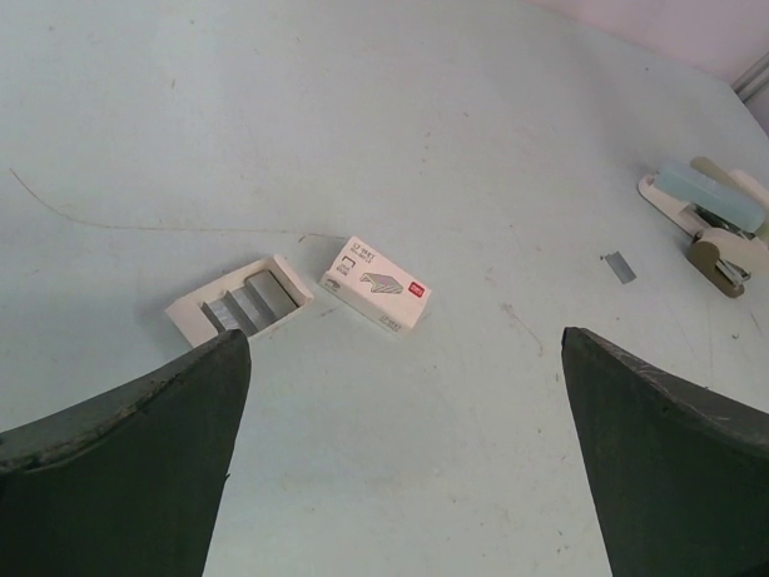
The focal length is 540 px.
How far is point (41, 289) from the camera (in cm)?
22.7
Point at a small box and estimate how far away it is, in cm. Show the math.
Pixel: (366, 279)
Endpoints: (335, 258), (418, 316)
Span in the image = √((418 − 335)² + (316 − 258)²) = 101 px
Physical span ≈ 5.4 cm
Depth = focal length × physical span / span in the image = 540 × 5.4 / 101 = 28.9 cm
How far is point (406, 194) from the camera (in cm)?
36.3
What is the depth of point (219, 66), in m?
0.348
